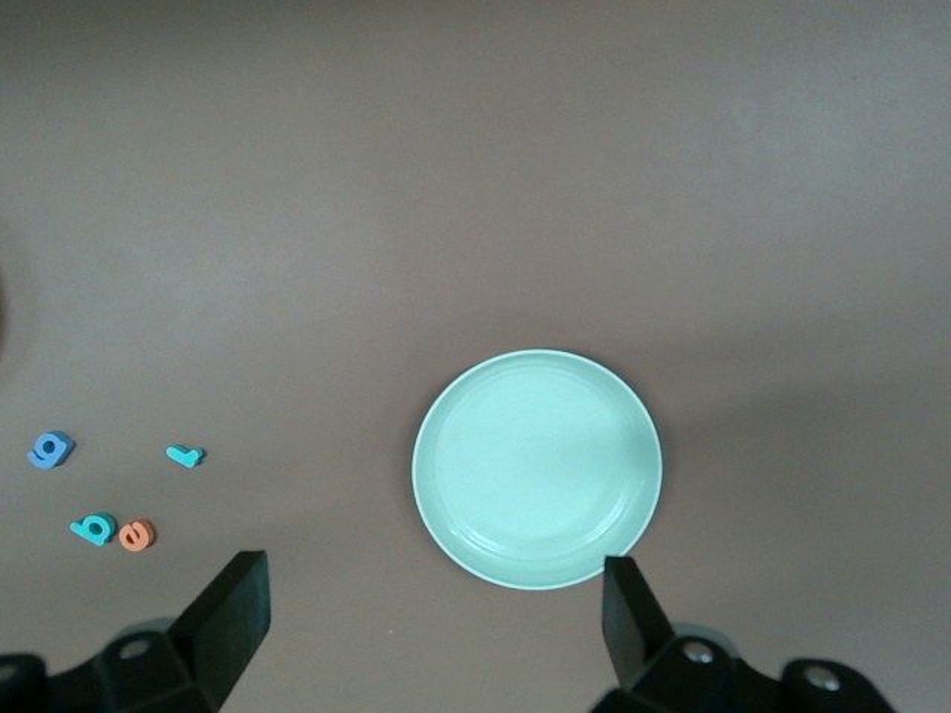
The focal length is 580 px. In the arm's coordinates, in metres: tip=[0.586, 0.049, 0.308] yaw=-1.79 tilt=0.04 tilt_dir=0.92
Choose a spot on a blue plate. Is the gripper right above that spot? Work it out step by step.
Blue plate: pixel (537, 456)
Going straight down, the gripper lands at: (474, 395)
Gap right in the image ≈ 0.050 m
Gap up in the image ≈ -0.052 m
Image right, in the arm's axes = (cos(yaw), sin(yaw)) = (cos(-1.79), sin(-1.79)) = (-0.217, -0.976)
Image up, in the arm's axes = (-sin(yaw), cos(yaw)) = (0.976, -0.217)
Move = gap right × image right + gap up × image up = 0.050 × (-0.217, -0.976) + (-0.052) × (0.976, -0.217) = (-0.062, -0.038) m
Goal = tip + move = (0.586, 0.049) + (-0.062, -0.038) = (0.524, 0.011) m
Length of the move = √((-0.062)² + (-0.038)²) = 0.073 m
Lined up (within 0.02 m)? 0.073 ≥ 0.02, so no
